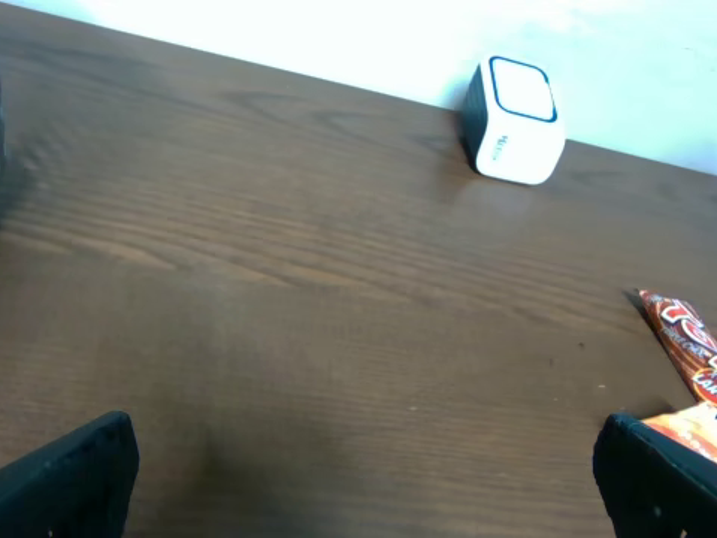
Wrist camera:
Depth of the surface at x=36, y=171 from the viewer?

Roughly 33.5 cm

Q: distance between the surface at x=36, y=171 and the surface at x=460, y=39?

Roughly 45.7 cm

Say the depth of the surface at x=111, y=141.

Roughly 38.2 cm

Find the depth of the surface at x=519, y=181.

Roughly 51.2 cm

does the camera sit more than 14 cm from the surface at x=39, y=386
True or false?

True

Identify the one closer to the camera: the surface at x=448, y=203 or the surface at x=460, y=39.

The surface at x=448, y=203

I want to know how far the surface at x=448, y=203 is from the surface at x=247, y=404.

Roughly 27.6 cm

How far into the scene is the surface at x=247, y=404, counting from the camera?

Roughly 25.1 cm

